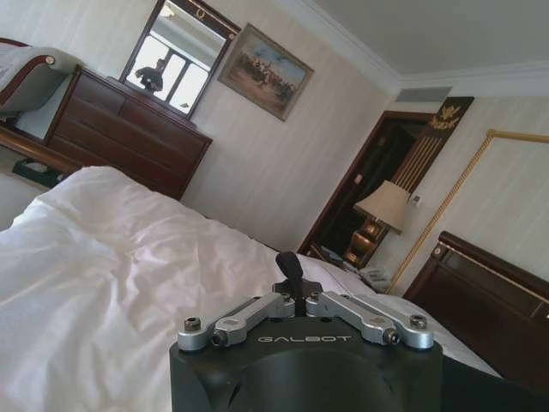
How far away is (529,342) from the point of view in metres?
1.667

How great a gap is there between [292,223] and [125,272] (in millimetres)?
3173

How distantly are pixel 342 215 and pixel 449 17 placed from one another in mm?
2144

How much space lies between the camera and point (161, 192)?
297.1 cm

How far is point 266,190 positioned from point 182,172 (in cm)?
105.4

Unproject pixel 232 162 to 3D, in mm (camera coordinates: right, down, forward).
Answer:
(-449, -505, 3543)

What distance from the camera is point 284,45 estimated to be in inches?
130.49

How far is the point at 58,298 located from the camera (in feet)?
1.991

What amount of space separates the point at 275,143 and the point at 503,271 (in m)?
2.383

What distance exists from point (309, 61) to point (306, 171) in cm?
113.4

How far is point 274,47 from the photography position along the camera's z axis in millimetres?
3292

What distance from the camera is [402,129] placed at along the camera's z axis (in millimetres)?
3639

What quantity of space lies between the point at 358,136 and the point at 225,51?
1.679 metres

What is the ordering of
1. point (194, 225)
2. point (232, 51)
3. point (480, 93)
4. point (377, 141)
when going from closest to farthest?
point (194, 225) < point (480, 93) < point (232, 51) < point (377, 141)

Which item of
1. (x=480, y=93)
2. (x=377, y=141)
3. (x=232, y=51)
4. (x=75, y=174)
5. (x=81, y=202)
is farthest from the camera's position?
(x=377, y=141)

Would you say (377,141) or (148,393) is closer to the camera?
(148,393)

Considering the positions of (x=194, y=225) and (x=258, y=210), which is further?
(x=258, y=210)

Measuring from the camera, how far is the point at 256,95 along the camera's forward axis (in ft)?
11.109

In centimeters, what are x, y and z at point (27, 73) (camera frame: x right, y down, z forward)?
(-166.2, -92.0, 224.2)

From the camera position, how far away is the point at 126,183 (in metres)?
1.395

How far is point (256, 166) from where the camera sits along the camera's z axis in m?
3.621

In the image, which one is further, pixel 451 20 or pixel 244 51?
pixel 244 51

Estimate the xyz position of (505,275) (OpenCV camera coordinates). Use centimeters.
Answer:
(128.3, 36.3, 187.6)
